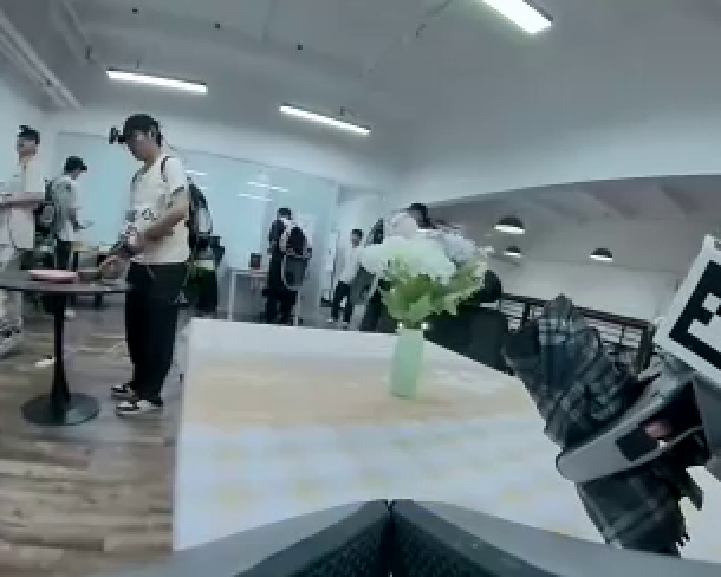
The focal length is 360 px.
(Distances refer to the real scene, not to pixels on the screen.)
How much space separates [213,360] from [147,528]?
1.133m

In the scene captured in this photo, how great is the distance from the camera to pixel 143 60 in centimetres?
508.0

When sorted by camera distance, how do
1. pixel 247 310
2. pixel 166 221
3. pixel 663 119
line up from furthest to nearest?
1. pixel 247 310
2. pixel 663 119
3. pixel 166 221

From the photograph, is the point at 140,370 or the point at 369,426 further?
the point at 140,370

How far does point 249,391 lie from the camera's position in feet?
1.929

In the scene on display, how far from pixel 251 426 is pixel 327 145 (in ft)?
22.377

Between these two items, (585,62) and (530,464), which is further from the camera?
(585,62)

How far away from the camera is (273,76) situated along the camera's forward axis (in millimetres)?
5706

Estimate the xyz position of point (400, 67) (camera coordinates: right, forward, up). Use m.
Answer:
(0.550, 4.948, 3.305)

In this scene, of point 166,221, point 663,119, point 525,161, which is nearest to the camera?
point 166,221

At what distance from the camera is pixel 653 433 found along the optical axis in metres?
0.165

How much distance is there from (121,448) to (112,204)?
17.101 ft

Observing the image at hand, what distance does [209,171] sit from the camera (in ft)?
19.644

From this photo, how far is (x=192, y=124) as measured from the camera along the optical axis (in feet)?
18.846

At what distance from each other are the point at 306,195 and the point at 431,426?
254.54 inches

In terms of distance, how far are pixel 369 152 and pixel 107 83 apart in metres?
4.855

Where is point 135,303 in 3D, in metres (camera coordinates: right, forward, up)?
(-1.505, 2.212, -0.075)

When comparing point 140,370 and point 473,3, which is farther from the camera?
point 473,3

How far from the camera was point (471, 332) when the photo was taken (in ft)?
5.885

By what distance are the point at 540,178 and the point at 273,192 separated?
4.430 m

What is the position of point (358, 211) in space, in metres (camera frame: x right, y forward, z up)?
(-0.054, 7.099, 1.533)

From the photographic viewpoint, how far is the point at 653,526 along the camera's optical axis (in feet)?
0.538

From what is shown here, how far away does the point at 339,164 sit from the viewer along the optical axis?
678.0 centimetres
